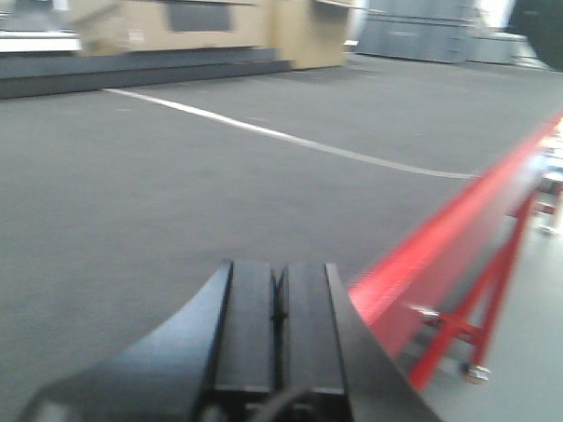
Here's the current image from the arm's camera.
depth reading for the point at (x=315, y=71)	176 centimeters
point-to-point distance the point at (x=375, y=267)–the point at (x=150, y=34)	96 centimeters
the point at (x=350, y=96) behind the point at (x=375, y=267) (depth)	85 centimeters
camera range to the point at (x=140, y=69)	115 centimeters
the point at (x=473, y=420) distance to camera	121 centimeters
